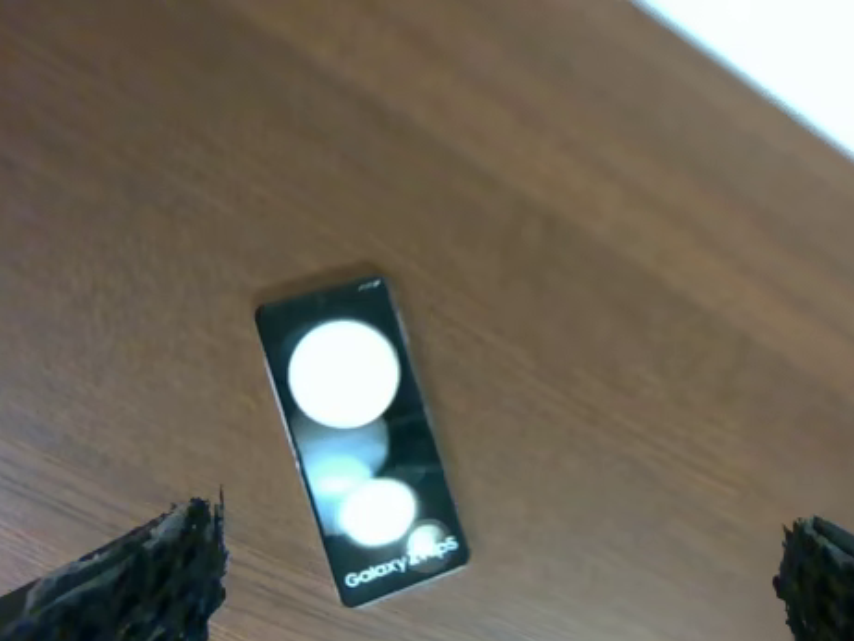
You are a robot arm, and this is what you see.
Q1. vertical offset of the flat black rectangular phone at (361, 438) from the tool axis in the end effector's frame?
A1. down: 116 mm

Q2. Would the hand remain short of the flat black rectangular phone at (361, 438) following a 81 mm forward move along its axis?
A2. yes

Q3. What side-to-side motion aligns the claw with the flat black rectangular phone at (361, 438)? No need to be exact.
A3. left: 81 mm

